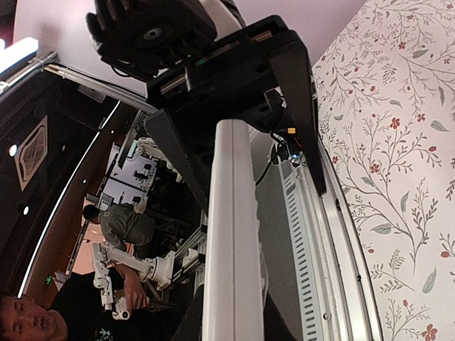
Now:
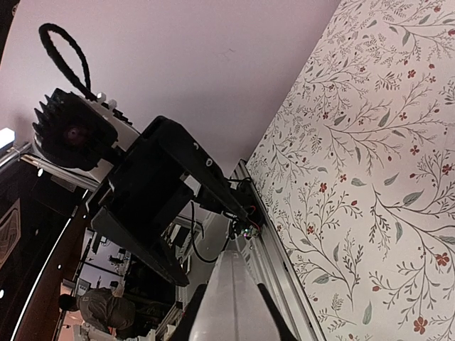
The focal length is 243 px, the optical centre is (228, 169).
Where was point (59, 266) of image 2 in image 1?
[84, 181]
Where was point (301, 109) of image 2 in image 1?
[370, 34]
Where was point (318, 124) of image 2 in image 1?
[392, 53]
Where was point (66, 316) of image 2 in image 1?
[87, 230]
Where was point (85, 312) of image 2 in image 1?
[105, 228]
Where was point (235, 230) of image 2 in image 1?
[279, 155]
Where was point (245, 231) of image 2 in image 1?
[293, 157]
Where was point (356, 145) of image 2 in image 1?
[439, 85]
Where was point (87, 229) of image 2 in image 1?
[114, 143]
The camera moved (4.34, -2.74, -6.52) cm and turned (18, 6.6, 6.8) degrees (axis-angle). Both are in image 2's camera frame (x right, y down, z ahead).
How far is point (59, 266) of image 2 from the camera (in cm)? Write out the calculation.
In image 1: (84, 181)
Lens distortion: too large to triangulate
Depth by eye ≈ 372.7 cm
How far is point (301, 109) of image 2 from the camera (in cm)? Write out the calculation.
In image 1: (370, 34)
Lens distortion: too large to triangulate
Depth by eye ≈ 57.7 cm
